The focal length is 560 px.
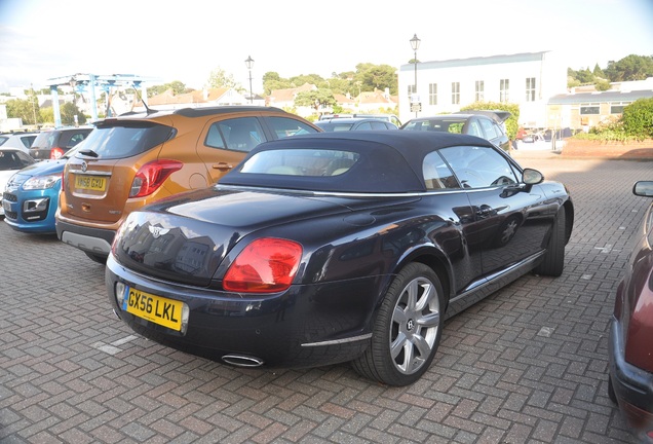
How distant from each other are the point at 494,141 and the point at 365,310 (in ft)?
32.6

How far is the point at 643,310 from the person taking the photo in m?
2.18

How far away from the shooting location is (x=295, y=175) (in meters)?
3.83

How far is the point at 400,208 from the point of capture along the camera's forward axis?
3420 mm

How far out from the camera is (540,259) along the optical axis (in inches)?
198

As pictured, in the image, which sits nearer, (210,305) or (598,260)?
(210,305)

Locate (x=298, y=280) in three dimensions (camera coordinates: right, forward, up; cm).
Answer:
(-14, 273, -28)

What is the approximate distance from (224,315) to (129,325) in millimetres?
857

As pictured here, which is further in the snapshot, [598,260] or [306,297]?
[598,260]

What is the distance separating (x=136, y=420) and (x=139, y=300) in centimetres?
64

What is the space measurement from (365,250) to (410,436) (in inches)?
37.4

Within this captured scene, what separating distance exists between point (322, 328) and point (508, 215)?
2134 mm

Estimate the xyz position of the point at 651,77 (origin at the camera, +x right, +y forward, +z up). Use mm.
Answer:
(35325, 60969, 15681)

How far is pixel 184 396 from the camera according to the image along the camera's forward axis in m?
3.22

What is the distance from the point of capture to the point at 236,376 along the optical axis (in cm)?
347

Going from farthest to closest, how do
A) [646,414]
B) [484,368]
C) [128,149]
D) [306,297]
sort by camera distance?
[128,149] > [484,368] > [306,297] > [646,414]

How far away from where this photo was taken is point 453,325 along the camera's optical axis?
13.8 ft

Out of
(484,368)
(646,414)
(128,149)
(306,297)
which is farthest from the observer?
(128,149)

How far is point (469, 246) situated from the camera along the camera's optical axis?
380cm

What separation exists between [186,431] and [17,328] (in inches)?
91.0

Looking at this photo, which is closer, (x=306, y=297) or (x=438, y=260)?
(x=306, y=297)

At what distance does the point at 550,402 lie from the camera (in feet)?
9.96

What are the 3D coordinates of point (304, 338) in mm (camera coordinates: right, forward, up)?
(-110, 2791, -580)
